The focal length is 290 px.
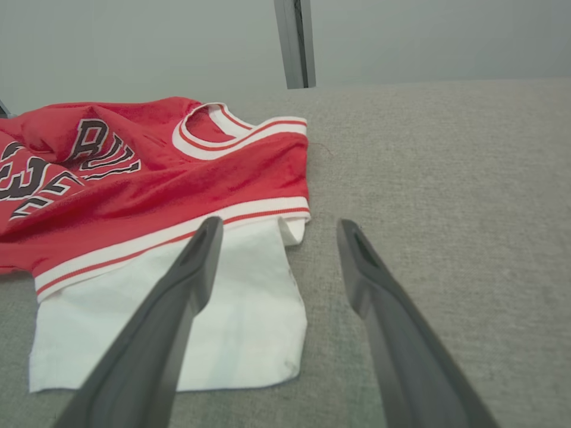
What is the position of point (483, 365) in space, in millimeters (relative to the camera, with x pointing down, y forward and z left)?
(58, 110, -76)

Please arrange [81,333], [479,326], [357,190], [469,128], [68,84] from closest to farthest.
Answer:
1. [479,326]
2. [81,333]
3. [357,190]
4. [469,128]
5. [68,84]

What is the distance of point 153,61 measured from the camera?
67.5cm

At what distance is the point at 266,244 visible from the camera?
0.488 feet

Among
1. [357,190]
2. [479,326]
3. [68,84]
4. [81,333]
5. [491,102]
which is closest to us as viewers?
[479,326]

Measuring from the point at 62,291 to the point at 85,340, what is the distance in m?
0.034

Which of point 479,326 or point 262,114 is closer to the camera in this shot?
point 479,326

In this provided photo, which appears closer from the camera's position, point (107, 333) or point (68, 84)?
point (107, 333)

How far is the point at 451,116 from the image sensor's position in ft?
0.787

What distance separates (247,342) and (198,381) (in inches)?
0.98

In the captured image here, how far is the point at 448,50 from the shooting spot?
0.538 meters

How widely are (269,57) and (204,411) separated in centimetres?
64.7

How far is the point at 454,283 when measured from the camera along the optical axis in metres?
0.133

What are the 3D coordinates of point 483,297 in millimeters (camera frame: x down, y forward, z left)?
(37, 127, -87)

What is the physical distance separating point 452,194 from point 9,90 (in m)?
1.222

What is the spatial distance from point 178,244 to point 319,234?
0.267 ft

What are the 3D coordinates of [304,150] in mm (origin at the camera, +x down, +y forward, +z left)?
(-42, 192, -13)

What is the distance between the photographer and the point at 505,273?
0.434 ft

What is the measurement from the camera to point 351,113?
0.881 feet

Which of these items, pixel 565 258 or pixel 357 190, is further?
pixel 357 190

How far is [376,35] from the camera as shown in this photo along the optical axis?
552 mm

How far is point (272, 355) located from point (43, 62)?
3.330 ft

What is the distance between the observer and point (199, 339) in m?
0.130
